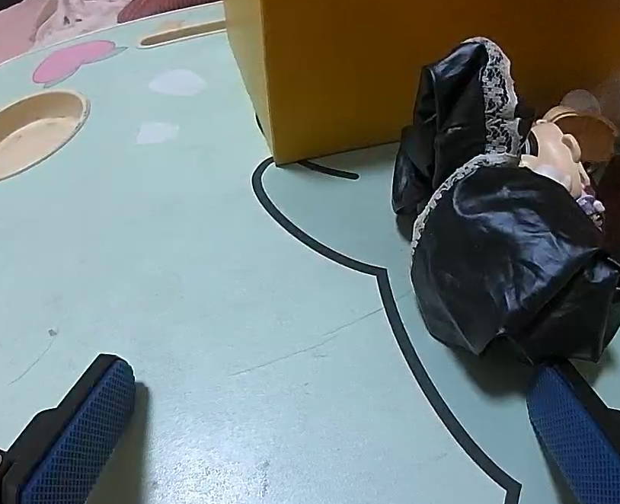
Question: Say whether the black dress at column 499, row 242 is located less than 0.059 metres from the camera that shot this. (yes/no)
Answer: no

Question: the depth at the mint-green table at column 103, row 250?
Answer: about 0.156 metres

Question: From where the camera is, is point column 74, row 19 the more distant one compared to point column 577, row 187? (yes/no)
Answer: yes

